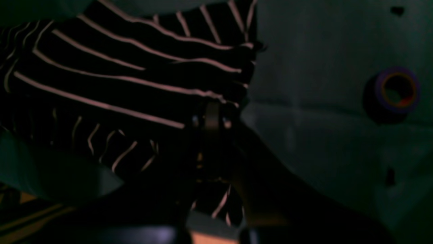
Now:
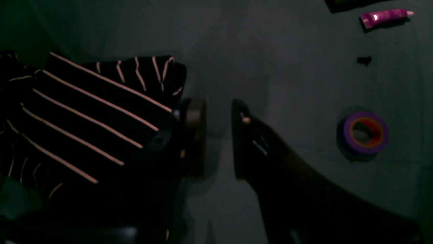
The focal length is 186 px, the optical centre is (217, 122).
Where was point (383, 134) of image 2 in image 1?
[418, 92]
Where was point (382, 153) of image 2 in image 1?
[413, 115]
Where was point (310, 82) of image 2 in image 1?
[337, 33]
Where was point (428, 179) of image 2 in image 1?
out of view
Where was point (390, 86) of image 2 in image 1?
[430, 37]
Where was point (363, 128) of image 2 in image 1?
[395, 85]
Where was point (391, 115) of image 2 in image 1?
[428, 71]
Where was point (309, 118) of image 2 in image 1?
[332, 75]
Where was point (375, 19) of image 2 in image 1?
out of view
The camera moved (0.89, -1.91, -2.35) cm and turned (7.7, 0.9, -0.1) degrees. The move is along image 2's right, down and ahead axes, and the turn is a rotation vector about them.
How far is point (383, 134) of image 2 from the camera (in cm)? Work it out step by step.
Same point in image 1: (418, 92)
Lens distortion: too large to triangulate
Depth by eye ≈ 22.1 cm
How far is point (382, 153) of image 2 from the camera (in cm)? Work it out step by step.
Same point in image 1: (413, 115)
Lens distortion: small
With the camera's turn undone = (413, 115) rotated by (-7.7, -0.9, 0.1) degrees = (408, 140)
Disparity in x = 408 - 382 = 26 px
Pixels from centre = 408 - 217 = 191 px
Depth = (focal length * move right - pixels from centre * move ahead) / disparity = (186 * 0.89 - 191 * (-2.35)) / 26 = (165.54 - (-448.85)) / 26 = 614.39 / 26 = 23.6 cm
